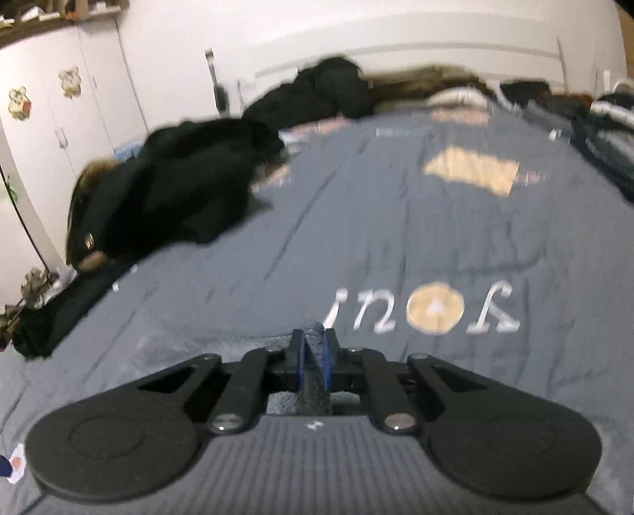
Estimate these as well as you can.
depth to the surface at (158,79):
164.8 centimeters.
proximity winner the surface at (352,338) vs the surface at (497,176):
The surface at (352,338).
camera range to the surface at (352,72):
102.7 centimeters.
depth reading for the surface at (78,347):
32.2 centimeters.
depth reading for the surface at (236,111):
166.9 centimeters.
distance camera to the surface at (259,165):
66.8 centimeters.
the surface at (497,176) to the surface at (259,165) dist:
52.9 centimeters.
